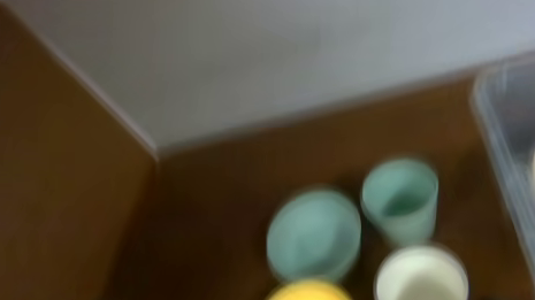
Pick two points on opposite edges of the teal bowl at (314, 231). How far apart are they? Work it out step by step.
Actual size ~ 11.5 cm
Edge pixels: (268, 235), (360, 235)
Apparent size = 360 - 268 = 92 px
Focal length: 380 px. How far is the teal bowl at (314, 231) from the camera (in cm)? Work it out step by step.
Distance = focal length * actual size / apparent size = 380 * 11.5 / 92 = 47.5 cm
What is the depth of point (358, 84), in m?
0.61
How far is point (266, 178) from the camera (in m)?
0.60
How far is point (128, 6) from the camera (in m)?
0.54
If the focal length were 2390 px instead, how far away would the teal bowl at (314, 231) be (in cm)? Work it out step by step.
Distance = focal length * actual size / apparent size = 2390 * 11.5 / 92 = 298.8 cm
